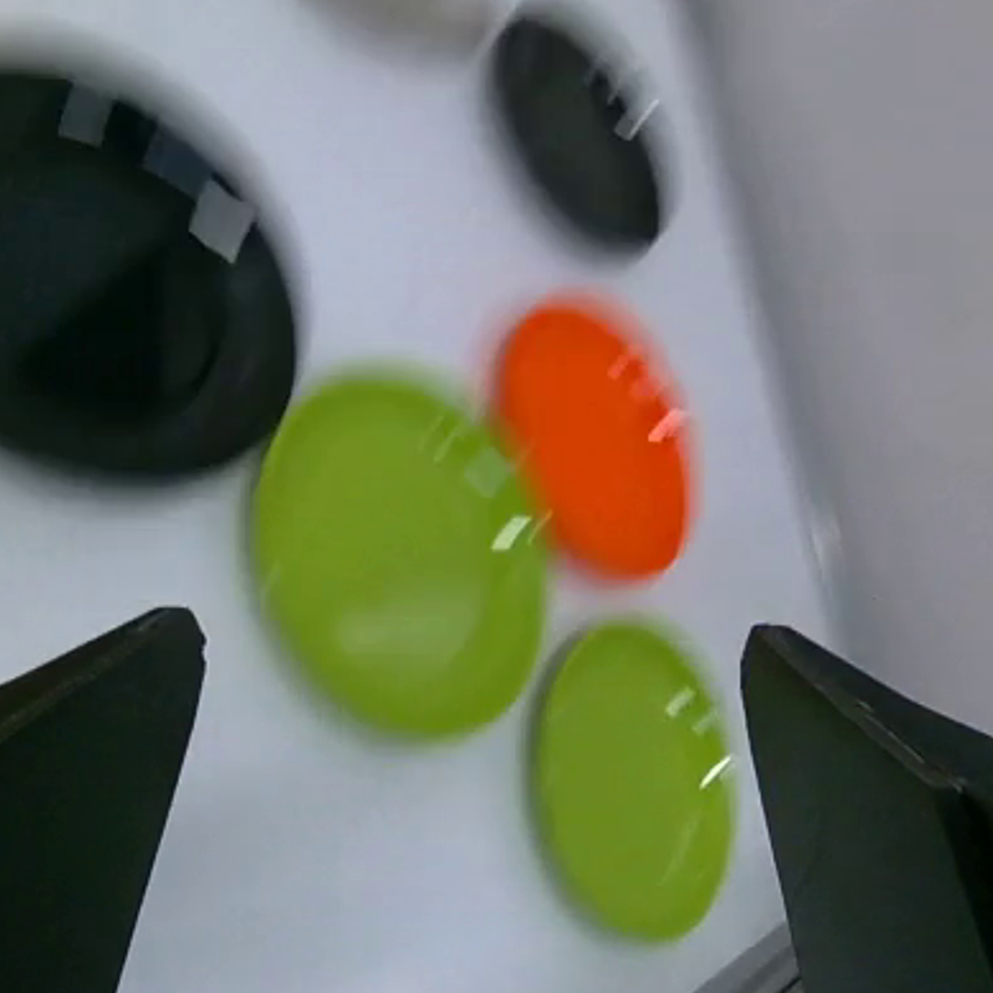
<question>Which way, closer to the camera or farther from it, must the orange plate near column 588, row 404 be carried to arrive at the black plate near column 88, row 294?</question>
<answer>closer</answer>
<question>If the orange plate near column 588, row 404 were picked up and set down at the black plate near column 88, row 294, which way would it have moved across the image: left or right?</question>
<answer>left</answer>
<question>Reply with right or left: which side of the black plate near column 88, row 294 is the lime green plate near column 399, row 555 on in the image?</question>
<answer>right</answer>
<question>In the image, to move the black plate near column 88, row 294 to the lime green plate near column 399, row 555, is the direction down or up?</question>
<answer>down</answer>
<question>Does the gripper undershoot the lime green plate near column 399, row 555 with its fingertips when it advances 0.2 metres in its pointing direction?</question>
<answer>no</answer>
